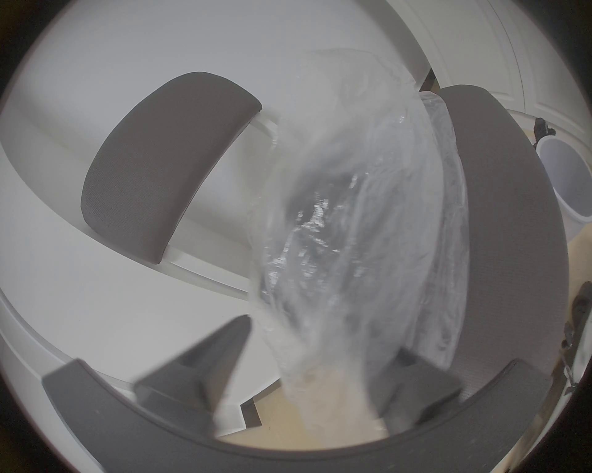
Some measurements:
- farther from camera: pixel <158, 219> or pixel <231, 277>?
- pixel <231, 277>
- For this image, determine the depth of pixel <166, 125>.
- 17 cm
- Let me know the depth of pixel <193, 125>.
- 20 cm
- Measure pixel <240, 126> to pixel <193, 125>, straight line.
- 9 cm
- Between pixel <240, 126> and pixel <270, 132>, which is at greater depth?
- pixel <270, 132>
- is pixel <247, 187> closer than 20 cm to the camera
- nope
